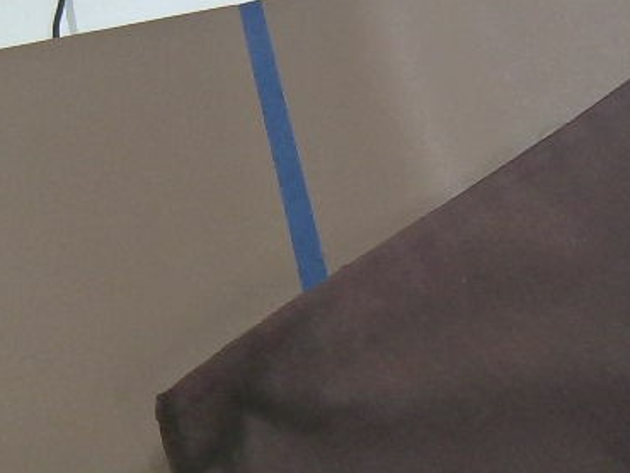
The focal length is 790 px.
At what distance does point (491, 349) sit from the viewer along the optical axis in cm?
25.8

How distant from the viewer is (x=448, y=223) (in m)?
0.28

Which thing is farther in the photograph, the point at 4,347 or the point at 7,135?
the point at 7,135

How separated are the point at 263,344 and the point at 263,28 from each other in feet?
0.50

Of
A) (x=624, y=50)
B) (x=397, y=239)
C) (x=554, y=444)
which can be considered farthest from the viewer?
(x=624, y=50)

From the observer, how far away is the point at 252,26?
34.4 cm

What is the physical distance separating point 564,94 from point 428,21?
6.7cm

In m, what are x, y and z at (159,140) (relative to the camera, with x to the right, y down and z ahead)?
(-0.061, -0.038, 0.321)

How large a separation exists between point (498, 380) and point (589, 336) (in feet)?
0.13

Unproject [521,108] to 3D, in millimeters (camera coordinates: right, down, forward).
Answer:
(84, -52, 315)

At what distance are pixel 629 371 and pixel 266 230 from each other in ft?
0.45

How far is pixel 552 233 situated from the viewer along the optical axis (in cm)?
28.3

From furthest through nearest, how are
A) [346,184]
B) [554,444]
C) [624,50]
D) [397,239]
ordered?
[624,50], [346,184], [397,239], [554,444]

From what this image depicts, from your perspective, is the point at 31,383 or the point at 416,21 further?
the point at 416,21

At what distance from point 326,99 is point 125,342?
124mm

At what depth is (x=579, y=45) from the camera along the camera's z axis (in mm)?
329

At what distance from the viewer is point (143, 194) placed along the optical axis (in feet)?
1.01

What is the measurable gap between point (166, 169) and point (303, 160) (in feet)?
0.18

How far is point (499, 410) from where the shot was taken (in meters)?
0.25

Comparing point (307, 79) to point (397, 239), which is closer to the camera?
point (397, 239)

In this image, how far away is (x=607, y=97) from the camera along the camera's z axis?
1.006 ft

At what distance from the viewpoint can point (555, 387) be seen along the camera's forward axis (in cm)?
25.5

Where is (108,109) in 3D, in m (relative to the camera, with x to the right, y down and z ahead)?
(-0.084, -0.051, 0.330)
